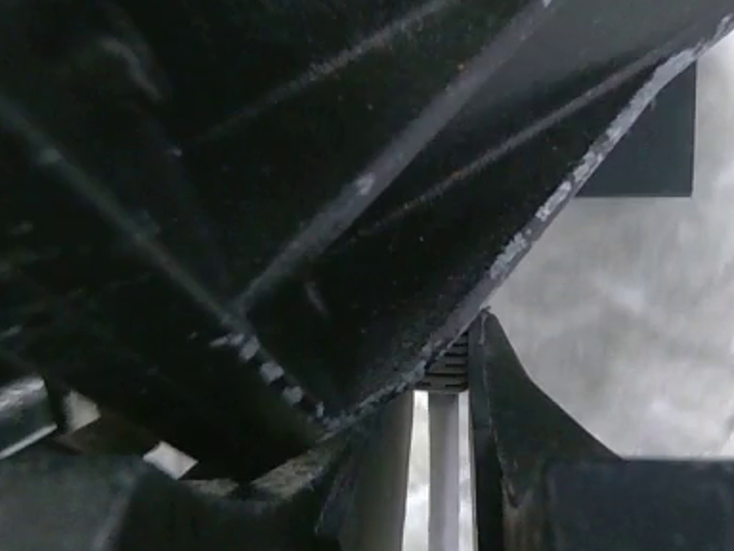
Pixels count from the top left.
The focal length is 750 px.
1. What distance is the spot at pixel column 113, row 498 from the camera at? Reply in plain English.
4 cm or so.
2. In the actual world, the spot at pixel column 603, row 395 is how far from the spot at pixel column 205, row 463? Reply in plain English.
I get 11 cm.
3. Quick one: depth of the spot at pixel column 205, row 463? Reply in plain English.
Looks like 7 cm.
